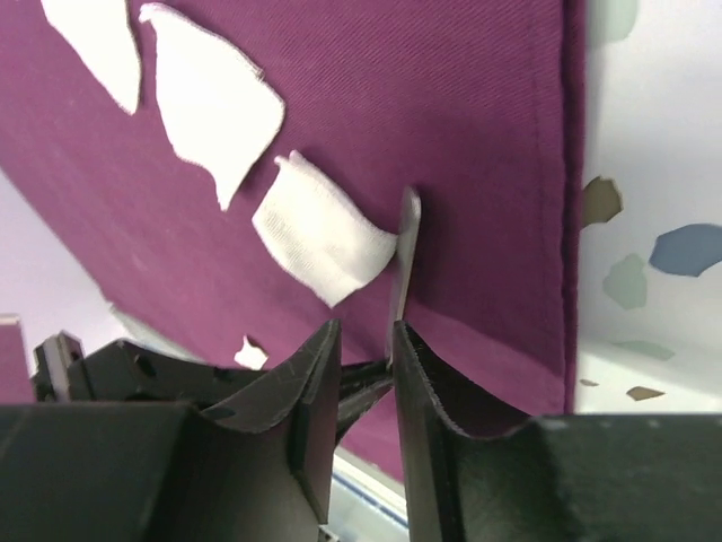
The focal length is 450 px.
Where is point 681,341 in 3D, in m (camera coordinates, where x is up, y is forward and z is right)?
(-0.015, 0.107, 0.076)

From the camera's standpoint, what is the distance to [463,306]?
0.144m

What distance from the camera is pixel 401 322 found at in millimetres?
150

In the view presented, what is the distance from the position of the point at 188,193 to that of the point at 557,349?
0.177m

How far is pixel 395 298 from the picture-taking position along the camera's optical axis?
0.160m

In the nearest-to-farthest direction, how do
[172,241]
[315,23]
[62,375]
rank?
[315,23] < [62,375] < [172,241]

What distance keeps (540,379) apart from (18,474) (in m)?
0.140

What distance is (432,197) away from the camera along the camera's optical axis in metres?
0.120

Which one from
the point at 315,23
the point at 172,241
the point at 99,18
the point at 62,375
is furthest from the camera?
the point at 172,241

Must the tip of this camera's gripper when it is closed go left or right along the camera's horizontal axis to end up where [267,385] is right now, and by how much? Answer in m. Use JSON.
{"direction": "left", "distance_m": 0.019}

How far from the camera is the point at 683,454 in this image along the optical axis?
0.032m

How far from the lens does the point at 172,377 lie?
0.137 metres

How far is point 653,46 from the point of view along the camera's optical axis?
2.85 inches

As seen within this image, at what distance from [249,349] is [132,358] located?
0.664ft

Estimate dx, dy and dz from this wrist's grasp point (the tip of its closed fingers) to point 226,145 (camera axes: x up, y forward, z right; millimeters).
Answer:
(65, 7, -50)

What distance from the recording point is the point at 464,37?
8.6cm

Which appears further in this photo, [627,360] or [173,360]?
[173,360]

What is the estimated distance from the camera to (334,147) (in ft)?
0.426

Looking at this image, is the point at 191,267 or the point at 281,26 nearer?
the point at 281,26

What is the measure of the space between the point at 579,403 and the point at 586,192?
81mm

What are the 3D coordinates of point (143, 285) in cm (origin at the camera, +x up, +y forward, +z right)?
(-0.7, 41.2, -21.1)

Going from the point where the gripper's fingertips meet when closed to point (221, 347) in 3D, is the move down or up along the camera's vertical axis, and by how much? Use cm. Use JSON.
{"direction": "down", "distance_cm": 4.2}

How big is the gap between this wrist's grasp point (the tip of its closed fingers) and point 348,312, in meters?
0.047

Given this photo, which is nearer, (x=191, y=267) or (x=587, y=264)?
(x=587, y=264)

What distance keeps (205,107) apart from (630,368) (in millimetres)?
156

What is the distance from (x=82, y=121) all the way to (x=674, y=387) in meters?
0.286

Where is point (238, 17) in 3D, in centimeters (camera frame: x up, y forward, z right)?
(7.0, 11.8, -3.5)
